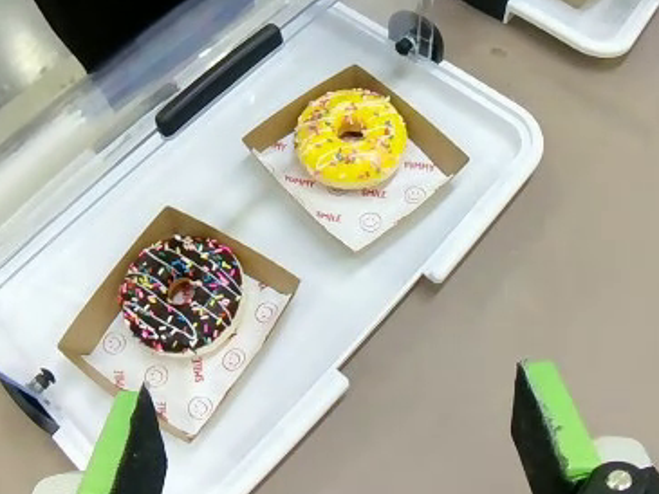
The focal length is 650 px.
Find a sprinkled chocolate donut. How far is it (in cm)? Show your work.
Position in the image: (181, 291)
Opposite edges: (175, 351), (185, 236)
Apparent size = √((185 - 175)² + (351 - 236)²) = 115 px
Physical size ≈ 8.7 cm
Depth = focal length · physical size / apparent size = 650 · 8.7 / 115 = 49.2 cm
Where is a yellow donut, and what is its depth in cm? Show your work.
Position in the image: (351, 132)
Opposite edges: (297, 144), (407, 133)
Apparent size = √((407 - 297)² + (144 - 133)²) = 111 px
Physical size ≈ 9.1 cm
Depth = focal length · physical size / apparent size = 650 · 9.1 / 111 = 53.3 cm
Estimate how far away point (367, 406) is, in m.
0.456
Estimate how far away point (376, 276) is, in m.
0.501
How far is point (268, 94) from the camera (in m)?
0.600
